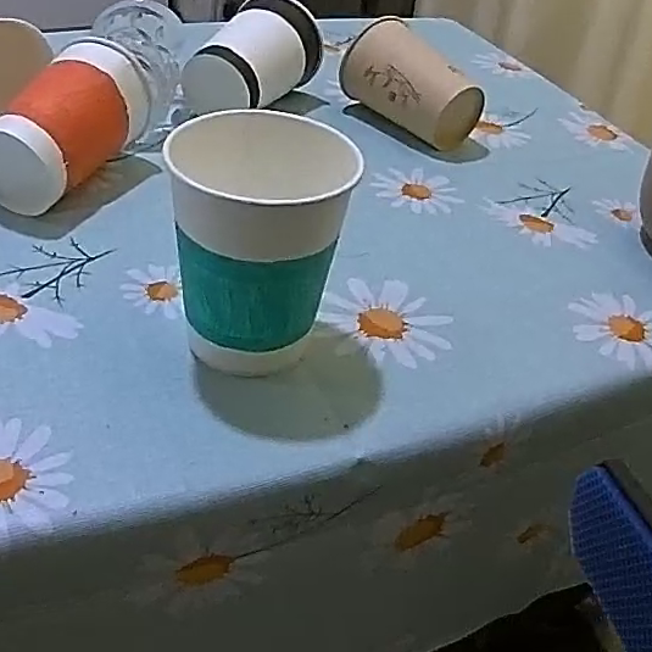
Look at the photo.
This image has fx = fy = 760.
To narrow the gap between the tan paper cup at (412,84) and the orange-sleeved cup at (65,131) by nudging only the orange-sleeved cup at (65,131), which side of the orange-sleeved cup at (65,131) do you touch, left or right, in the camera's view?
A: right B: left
B
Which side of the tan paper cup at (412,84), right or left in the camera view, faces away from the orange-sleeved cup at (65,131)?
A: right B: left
A
